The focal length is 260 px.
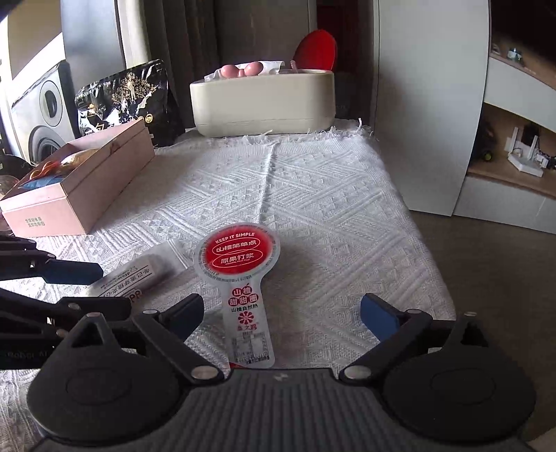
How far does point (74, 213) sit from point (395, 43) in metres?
0.986

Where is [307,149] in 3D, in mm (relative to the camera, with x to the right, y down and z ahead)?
(36, -117, 339)

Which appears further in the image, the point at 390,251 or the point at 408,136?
the point at 408,136

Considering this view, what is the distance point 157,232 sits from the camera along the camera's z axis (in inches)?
8.75

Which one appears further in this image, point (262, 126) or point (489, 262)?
point (489, 262)

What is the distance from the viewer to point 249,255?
171mm

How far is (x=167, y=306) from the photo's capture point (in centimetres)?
16.0

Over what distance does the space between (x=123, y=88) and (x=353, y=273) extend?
0.486 metres

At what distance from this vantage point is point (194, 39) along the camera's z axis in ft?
1.711

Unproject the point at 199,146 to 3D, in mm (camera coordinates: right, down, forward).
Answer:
(-128, -138, 376)

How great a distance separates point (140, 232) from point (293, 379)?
0.223 meters

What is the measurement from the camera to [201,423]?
3.8 cm

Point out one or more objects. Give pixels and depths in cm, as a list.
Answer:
- cloth-covered worktop (312, 194): 25.2 cm
- lollipop-shaped snack (240, 274): 16.0 cm

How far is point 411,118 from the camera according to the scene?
31.91 inches

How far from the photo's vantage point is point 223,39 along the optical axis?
2.088 feet

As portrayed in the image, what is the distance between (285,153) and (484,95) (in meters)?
0.917

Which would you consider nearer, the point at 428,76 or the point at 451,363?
the point at 451,363

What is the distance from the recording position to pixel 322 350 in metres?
0.133
